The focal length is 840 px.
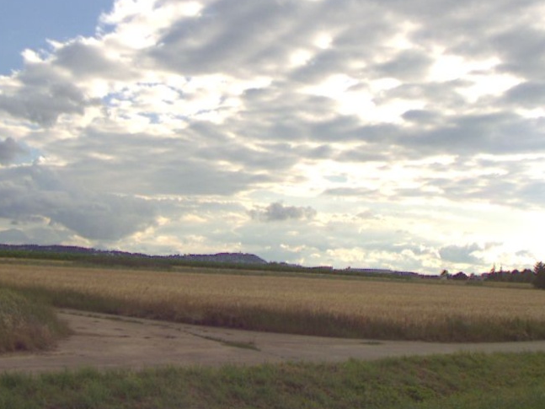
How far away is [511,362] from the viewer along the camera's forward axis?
18.9m

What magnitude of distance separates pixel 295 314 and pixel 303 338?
11.6 ft

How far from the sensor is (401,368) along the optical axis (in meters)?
16.4

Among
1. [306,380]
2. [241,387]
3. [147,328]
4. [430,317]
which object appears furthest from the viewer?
[430,317]

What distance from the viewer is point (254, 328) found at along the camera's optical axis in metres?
24.7

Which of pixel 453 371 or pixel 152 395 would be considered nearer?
pixel 152 395

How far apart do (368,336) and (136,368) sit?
38.4 ft

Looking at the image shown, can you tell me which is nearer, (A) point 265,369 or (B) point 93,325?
(A) point 265,369

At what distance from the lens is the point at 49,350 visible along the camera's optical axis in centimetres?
1561

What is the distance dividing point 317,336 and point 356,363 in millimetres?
7544

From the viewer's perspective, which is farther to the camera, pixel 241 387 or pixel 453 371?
pixel 453 371

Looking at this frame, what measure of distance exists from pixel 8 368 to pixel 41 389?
8.46 feet

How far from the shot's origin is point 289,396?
12.9 meters

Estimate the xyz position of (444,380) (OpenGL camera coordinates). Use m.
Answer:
(3.22, -3.22, -16.12)

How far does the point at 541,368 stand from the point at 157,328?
9447mm

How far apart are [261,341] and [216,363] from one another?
4.90m

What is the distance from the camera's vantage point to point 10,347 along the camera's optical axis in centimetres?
1495

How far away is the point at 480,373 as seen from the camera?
56.8 feet

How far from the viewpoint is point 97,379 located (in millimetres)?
11411

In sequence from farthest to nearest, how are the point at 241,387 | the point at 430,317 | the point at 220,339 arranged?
the point at 430,317
the point at 220,339
the point at 241,387

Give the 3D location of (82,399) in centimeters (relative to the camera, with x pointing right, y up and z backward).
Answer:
(-248, -244, -1056)

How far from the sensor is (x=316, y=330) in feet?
80.9

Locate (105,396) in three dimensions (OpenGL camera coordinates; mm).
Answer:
(-2244, -2477, -10896)
